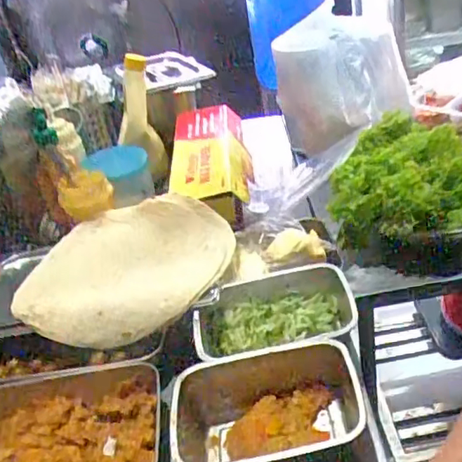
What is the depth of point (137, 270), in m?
0.718
